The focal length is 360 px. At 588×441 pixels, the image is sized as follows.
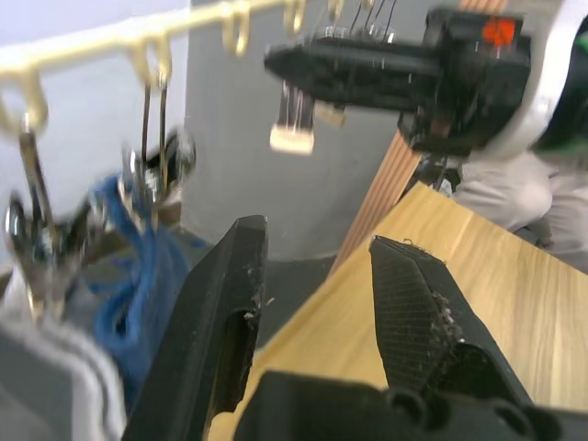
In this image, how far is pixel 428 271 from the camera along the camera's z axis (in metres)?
0.08

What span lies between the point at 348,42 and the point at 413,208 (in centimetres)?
42.9

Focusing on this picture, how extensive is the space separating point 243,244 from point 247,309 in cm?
1.8

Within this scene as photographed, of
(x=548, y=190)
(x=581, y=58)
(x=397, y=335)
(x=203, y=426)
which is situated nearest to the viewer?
(x=203, y=426)

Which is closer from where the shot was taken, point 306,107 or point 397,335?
point 397,335

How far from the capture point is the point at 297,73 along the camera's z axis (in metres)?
0.15

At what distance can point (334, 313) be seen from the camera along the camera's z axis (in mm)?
380

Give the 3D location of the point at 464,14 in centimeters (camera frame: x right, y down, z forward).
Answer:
(6.6, -8.1, 13.9)

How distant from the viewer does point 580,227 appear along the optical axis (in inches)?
32.80

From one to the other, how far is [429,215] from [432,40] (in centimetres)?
41.1

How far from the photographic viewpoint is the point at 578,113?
0.453 feet

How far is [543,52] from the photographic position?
0.13m

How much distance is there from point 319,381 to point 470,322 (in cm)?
3.2

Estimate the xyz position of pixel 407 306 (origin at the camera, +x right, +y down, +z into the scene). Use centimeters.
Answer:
(2.4, 1.8, 7.6)

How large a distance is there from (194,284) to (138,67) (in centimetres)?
10.0

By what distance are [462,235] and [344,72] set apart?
0.42 m

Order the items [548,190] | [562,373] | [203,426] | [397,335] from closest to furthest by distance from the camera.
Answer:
1. [203,426]
2. [397,335]
3. [562,373]
4. [548,190]

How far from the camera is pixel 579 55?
5.21 inches

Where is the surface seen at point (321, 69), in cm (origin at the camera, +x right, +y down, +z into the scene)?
(1.1, -6.3, 14.9)

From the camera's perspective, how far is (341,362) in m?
0.34

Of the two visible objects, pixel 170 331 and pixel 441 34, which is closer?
pixel 170 331

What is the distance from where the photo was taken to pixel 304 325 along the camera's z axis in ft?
1.20

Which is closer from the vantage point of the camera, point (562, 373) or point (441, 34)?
point (441, 34)
